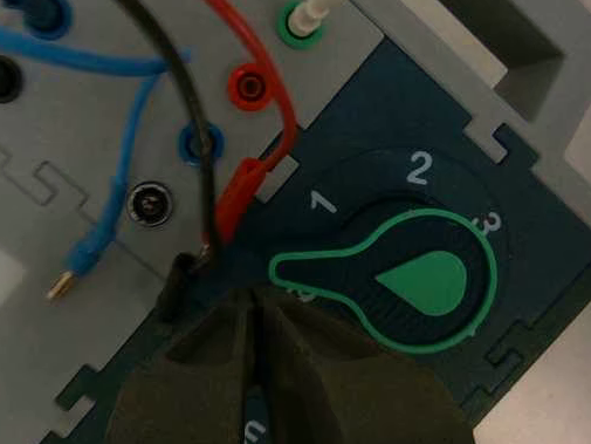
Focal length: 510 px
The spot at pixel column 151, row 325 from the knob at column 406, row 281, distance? around 77 mm
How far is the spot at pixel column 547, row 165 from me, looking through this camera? around 172 mm
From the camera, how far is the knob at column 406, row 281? around 146 mm
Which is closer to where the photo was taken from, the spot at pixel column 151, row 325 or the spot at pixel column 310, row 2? the spot at pixel column 310, row 2
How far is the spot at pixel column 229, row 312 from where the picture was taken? around 113 mm
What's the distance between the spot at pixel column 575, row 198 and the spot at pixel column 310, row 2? around 107 mm
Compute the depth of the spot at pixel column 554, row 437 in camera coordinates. around 295 mm
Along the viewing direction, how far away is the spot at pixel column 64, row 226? around 145 mm
